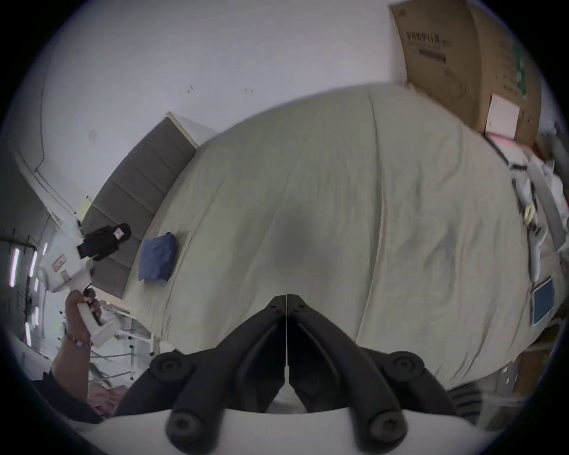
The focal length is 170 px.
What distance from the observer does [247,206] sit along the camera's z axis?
17.00 inches

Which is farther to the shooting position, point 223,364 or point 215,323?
point 215,323

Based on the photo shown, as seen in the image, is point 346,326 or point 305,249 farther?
point 305,249

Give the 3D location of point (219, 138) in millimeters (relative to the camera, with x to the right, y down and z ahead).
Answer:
(-418, -570, 931)

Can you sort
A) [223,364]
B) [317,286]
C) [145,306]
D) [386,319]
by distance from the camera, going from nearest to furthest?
[223,364]
[386,319]
[317,286]
[145,306]

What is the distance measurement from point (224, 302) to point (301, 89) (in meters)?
1.056

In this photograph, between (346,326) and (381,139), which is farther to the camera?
(381,139)

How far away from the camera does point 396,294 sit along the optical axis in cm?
20.2

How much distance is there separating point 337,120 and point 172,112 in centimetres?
115.7

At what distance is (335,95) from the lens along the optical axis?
636 mm

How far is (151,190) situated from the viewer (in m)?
0.752

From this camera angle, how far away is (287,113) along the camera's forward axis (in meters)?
0.692

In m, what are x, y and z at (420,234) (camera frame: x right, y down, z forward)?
(0.231, 0.011, 0.227)

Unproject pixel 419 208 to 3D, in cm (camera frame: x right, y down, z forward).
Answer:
(25.0, -3.7, 24.7)

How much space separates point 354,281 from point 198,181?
725 millimetres

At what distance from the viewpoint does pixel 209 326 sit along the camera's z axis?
0.293 metres

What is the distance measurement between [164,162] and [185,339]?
3.291 ft

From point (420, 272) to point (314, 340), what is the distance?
242mm

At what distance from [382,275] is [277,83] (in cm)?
103.6

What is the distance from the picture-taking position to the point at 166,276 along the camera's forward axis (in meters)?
0.423

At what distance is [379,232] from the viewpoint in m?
0.261

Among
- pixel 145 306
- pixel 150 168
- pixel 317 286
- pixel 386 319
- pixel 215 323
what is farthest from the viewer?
pixel 150 168

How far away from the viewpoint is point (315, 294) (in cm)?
25.5
